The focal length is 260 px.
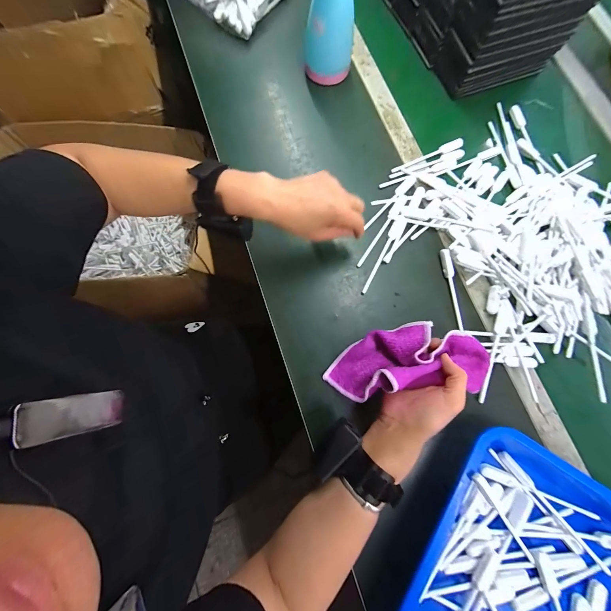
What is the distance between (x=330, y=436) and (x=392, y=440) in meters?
0.069

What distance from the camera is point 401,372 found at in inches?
11.30

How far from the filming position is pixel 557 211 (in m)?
0.413

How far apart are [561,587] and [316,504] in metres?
0.300

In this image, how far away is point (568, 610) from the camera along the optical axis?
0.992ft

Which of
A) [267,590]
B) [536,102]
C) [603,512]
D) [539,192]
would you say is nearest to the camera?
[267,590]

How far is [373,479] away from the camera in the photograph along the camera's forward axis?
27.8 centimetres

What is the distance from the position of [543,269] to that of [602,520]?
1.068 ft

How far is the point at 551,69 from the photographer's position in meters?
0.489

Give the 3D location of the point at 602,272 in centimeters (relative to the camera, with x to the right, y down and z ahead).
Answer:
(44.7, -5.0, 38.6)

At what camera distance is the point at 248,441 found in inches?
17.93

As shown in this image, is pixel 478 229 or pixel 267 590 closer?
pixel 267 590

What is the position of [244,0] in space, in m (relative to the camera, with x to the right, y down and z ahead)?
(-0.112, -0.560, 0.472)

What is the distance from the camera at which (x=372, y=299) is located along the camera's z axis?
391mm

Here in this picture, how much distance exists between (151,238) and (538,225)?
2.923 ft

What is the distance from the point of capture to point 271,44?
20.85 inches

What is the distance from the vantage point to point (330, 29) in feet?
1.292

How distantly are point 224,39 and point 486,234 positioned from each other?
1.982 feet

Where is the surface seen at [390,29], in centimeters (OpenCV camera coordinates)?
(17.8, -57.6, 53.6)

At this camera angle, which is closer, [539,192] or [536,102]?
[539,192]

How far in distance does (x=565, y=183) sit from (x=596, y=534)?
50.7 centimetres

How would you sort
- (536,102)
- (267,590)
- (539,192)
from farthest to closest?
(536,102) > (539,192) > (267,590)
